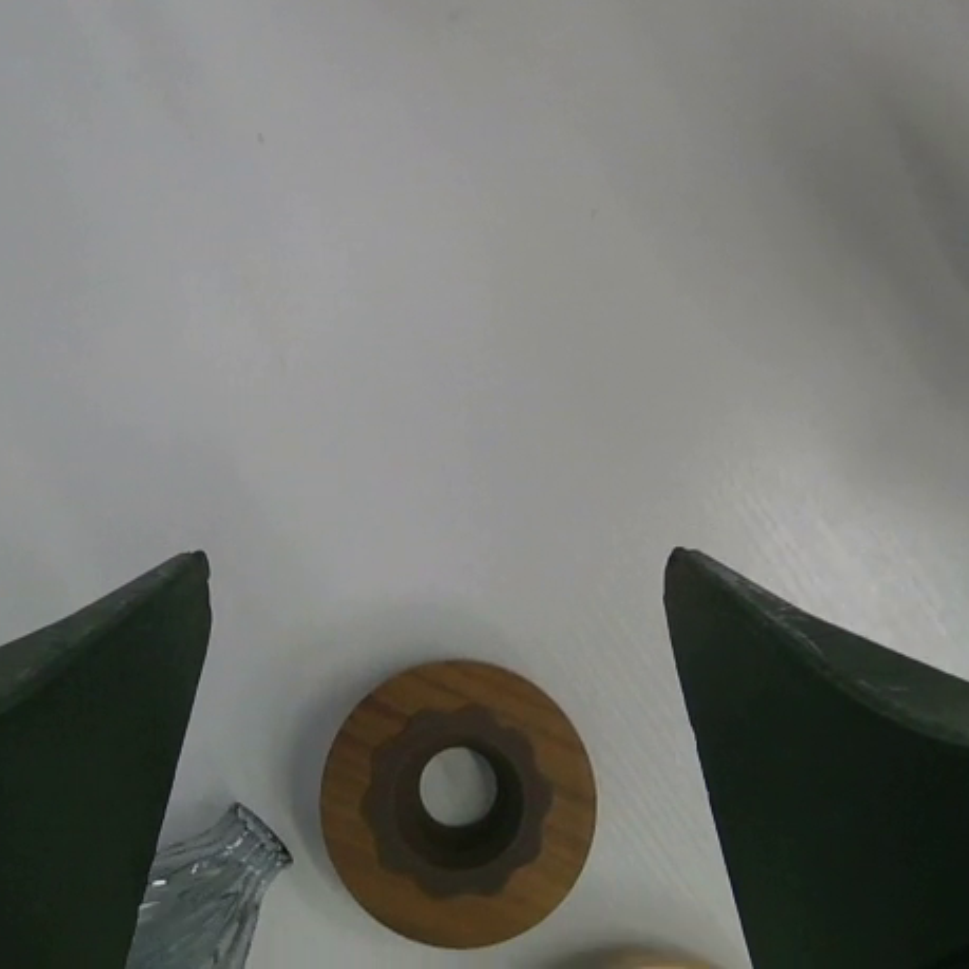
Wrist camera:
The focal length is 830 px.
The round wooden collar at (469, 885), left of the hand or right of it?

Relative to my fingers, the round wooden collar at (469, 885) is on my right.

